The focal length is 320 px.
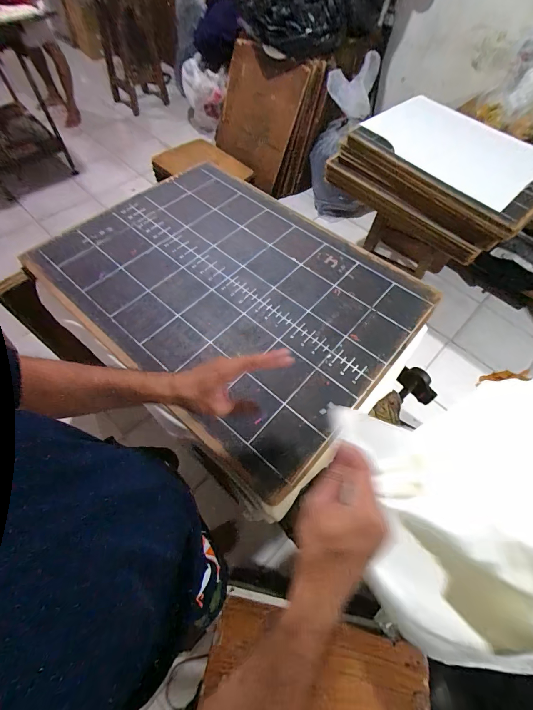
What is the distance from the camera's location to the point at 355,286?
2.457ft

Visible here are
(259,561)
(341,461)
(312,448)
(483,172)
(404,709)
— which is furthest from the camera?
(483,172)

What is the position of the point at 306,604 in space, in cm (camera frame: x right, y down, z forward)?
(3.4, 21.5, 27.9)

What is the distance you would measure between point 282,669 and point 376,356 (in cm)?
50.9

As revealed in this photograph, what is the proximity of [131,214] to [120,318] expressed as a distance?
1.032 feet

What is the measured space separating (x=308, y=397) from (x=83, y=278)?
577 millimetres

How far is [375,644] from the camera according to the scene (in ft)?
2.34

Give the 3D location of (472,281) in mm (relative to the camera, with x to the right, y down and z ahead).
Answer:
(1288, -460, 2021)

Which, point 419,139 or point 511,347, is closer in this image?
point 419,139

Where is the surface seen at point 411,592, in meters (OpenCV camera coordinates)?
(0.185, 0.303, 0.413)

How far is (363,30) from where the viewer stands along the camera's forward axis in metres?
1.94

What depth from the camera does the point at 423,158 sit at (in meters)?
1.64

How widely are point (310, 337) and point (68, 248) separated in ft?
2.00

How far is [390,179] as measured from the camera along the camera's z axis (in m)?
1.39

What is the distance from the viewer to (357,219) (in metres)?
2.32

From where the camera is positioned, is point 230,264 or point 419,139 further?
point 419,139

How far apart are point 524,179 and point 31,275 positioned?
1.97 meters

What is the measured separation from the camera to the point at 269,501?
52.4cm

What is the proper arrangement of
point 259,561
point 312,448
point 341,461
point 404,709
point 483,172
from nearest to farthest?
1. point 341,461
2. point 312,448
3. point 404,709
4. point 259,561
5. point 483,172

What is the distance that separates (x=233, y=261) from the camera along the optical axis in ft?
2.56

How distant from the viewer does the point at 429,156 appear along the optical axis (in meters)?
1.62

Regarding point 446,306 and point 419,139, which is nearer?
point 419,139

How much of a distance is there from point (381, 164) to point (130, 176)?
1855 mm
